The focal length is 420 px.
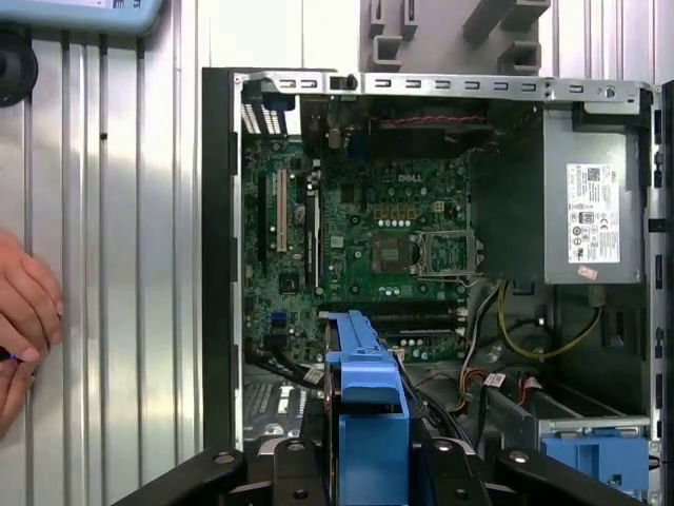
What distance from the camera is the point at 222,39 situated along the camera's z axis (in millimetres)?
468

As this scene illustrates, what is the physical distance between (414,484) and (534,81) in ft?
0.984

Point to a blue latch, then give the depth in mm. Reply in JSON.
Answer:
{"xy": [595, 459], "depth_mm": 315}

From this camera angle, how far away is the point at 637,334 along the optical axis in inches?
12.90

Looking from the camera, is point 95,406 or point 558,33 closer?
point 95,406

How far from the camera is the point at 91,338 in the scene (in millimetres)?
457

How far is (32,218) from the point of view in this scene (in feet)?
1.485

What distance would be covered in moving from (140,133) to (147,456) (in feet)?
1.184

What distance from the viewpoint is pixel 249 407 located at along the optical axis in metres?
0.373

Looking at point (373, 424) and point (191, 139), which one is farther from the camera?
point (191, 139)

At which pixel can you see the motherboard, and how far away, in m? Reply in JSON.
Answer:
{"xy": [358, 242], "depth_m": 0.458}

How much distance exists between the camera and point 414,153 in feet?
1.271

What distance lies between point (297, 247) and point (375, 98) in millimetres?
192

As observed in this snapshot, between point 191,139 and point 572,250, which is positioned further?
point 191,139

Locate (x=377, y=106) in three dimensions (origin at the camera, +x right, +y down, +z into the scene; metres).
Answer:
(0.032, -0.116, 0.317)

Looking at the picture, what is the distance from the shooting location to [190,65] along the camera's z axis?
46.7 centimetres

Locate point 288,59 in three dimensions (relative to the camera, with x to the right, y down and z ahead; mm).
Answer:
(-53, -226, 470)

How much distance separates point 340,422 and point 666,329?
31.9 cm

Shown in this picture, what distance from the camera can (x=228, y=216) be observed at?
0.293m
